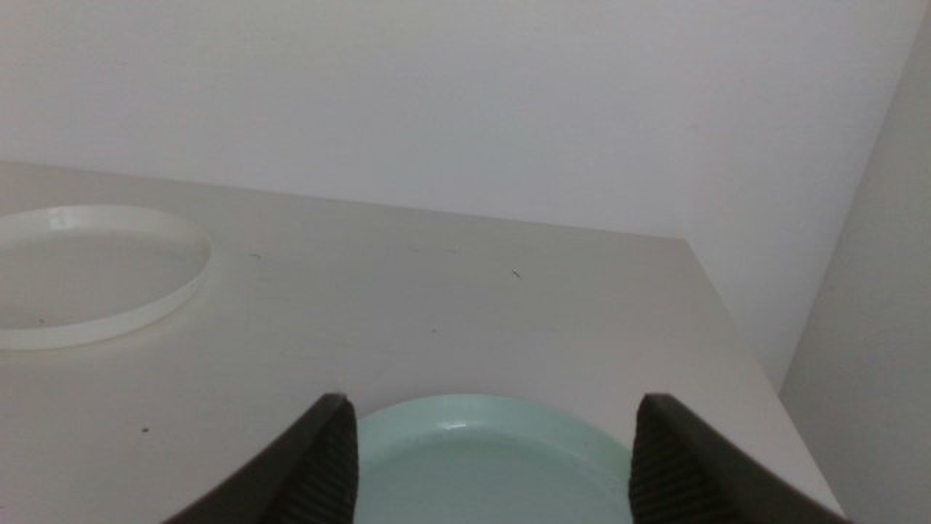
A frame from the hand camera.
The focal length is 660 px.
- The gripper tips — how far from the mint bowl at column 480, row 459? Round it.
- Something like 9 inches.
